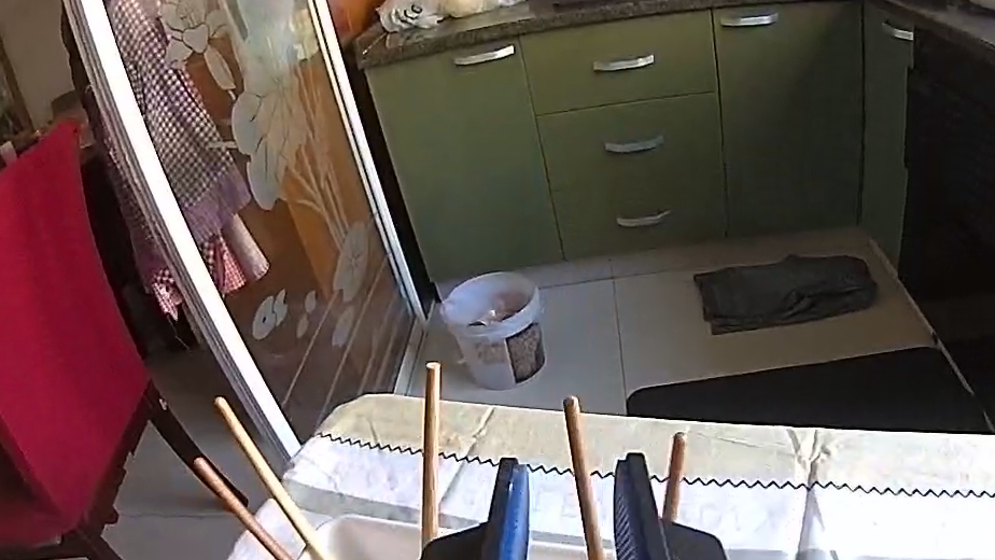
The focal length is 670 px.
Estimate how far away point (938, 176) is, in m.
1.208
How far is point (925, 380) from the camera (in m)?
1.345
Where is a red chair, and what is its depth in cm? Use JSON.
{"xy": [30, 344], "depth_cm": 79.7}
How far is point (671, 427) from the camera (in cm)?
47.0
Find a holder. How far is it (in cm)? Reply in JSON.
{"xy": [342, 559], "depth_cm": 24.8}
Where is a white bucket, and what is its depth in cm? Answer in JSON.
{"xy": [496, 327], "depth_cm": 152.3}
